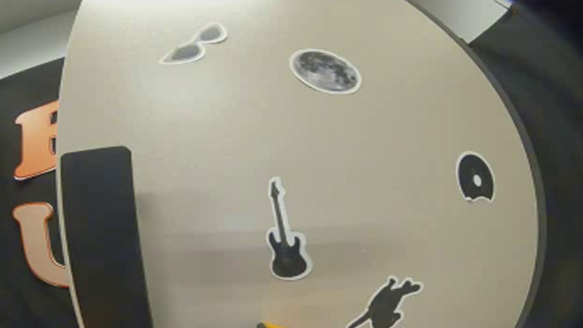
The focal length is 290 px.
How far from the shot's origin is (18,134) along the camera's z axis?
0.398 meters

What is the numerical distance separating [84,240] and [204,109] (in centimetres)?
10.4

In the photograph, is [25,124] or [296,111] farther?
[25,124]

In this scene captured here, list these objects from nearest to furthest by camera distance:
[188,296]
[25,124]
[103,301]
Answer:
[103,301], [188,296], [25,124]

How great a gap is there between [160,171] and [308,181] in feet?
0.269

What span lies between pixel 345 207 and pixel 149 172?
0.114m

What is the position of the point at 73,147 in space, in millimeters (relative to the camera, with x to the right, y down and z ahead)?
(-121, -18, 131)

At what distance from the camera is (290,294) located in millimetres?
145

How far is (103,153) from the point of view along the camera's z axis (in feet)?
0.331

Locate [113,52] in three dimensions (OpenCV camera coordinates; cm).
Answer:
(-10.8, -9.7, 15.6)

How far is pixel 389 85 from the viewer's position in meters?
0.207

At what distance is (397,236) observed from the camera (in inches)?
6.80

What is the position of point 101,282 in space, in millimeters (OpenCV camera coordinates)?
(-76, 54, 88)

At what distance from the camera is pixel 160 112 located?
5.94 inches

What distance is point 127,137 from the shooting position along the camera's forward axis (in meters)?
0.142

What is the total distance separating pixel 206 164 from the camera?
0.150 meters

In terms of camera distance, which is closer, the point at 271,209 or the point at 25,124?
the point at 271,209

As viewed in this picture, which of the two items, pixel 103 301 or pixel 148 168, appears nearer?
pixel 103 301

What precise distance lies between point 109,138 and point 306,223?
12.3cm

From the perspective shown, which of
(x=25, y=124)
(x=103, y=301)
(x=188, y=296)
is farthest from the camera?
(x=25, y=124)

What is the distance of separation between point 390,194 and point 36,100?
67.4 centimetres

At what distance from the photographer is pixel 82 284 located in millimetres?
85

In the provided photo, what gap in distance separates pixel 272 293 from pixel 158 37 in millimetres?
201
